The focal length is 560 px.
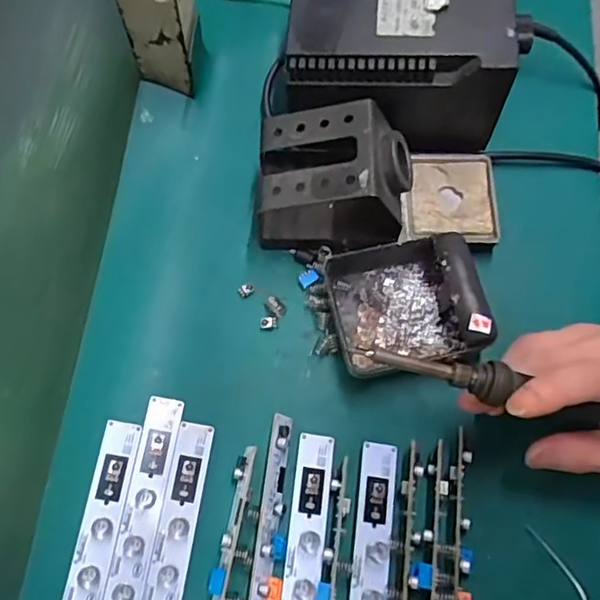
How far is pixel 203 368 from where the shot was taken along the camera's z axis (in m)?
0.361

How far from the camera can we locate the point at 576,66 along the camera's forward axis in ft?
1.407

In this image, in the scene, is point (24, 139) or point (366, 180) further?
point (24, 139)

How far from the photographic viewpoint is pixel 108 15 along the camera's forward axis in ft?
1.196

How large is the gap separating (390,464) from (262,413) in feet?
0.278

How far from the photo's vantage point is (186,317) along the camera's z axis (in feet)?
1.208

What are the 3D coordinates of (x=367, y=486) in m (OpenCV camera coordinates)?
(0.039, 0.111, 0.329)

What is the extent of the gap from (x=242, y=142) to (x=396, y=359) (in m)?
0.218

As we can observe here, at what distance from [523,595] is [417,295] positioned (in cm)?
18.6

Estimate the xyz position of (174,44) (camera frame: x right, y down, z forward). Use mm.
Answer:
(-85, -172, 375)

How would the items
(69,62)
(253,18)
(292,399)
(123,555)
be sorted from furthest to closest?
(253,18) > (69,62) > (292,399) > (123,555)

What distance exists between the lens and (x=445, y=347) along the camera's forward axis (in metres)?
0.361

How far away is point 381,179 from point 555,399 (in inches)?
6.02

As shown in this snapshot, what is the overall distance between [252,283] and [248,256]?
24 millimetres

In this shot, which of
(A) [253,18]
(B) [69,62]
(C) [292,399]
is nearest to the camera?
(C) [292,399]

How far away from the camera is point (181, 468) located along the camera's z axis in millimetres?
328

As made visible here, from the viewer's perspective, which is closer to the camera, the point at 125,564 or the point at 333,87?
the point at 125,564

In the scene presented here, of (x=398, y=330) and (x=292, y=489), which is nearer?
(x=292, y=489)

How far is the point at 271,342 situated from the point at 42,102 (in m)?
0.250

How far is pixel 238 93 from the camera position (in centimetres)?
42.3

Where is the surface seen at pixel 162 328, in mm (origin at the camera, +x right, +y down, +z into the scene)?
(-92, 19, 365)

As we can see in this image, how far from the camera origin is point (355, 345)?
36.6 cm

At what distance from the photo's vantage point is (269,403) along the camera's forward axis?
1.159ft
